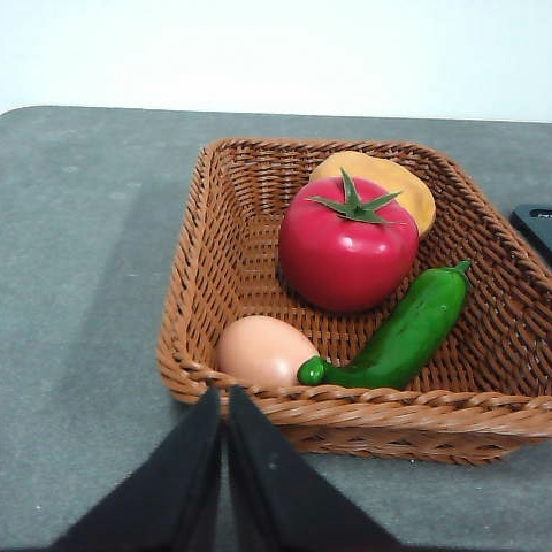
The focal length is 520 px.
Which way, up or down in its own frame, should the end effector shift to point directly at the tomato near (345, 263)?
In the gripper's frame, pointing straight at the tomato near (345, 263) requires the gripper to move down.
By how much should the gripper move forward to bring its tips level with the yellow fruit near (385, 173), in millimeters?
Around 268 millimeters forward.
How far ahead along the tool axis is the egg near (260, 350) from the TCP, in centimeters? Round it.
Close to 11 centimeters.
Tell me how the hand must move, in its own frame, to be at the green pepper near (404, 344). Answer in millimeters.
The TCP reaches the green pepper near (404, 344) after a tool-frame translation of 91 millimeters to the right, 56 millimeters down and 135 millimeters forward.
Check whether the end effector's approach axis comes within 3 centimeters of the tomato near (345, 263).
No
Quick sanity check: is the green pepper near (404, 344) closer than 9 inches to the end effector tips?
Yes
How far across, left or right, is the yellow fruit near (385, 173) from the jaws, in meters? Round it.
For the yellow fruit near (385, 173): 0.11 meters to the right.
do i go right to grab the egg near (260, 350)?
Yes
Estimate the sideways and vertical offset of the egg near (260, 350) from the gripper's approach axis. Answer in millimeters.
The sideways and vertical offset from the gripper's axis to the egg near (260, 350) is 16 millimeters to the right and 47 millimeters down.
